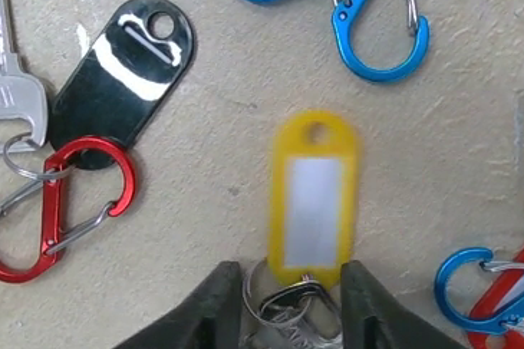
Question: If the black tag at (124, 55) slides left in the image, does the sideways gap between it and the yellow tag at (310, 197) get smaller?
Answer: No

Question: For a person standing opposite the camera and facing it, which side of the red clip at (48, 213) is the yellow tag at (310, 197) on from their point of view, left or right?
Answer: Left

Question: Which of the black tag at (124, 55) or the red clip at (48, 213) survives longer if the picture is cropped downward from its top?
Answer: The red clip

Question: If you cropped rows off the bottom of the photo one at a time, which of the black tag at (124, 55) or the yellow tag at (310, 197) would disappear first?
Answer: The yellow tag

